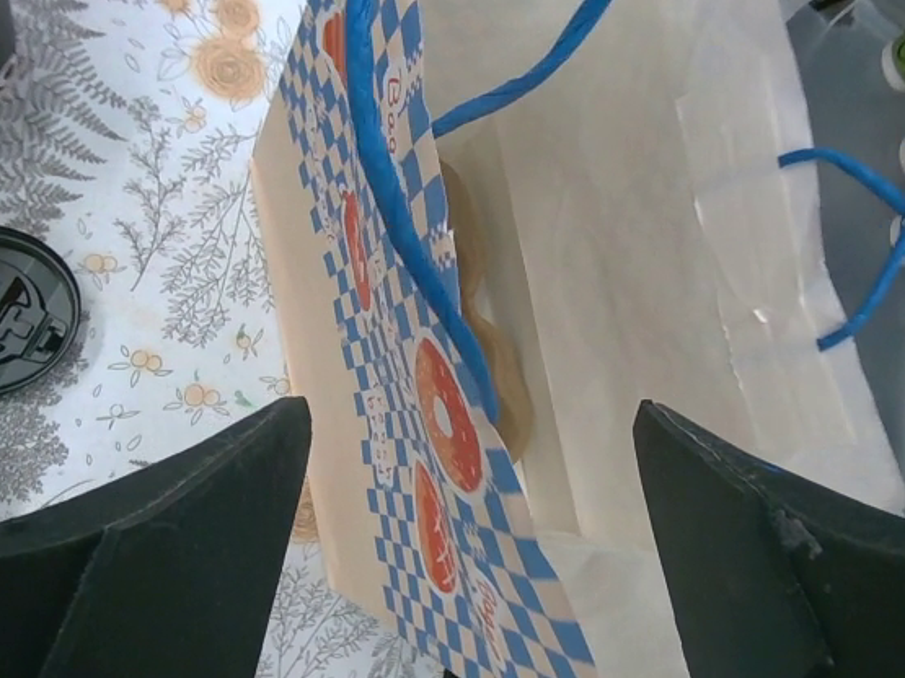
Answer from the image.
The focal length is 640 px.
Input: Estimate how far from the lens the blue-checked paper bag at (423, 519) is.
Output: About 0.253 meters.
Input: If you want to line up with the blue-checked paper bag at (423, 519), is it a left or a right move?
Output: Left.
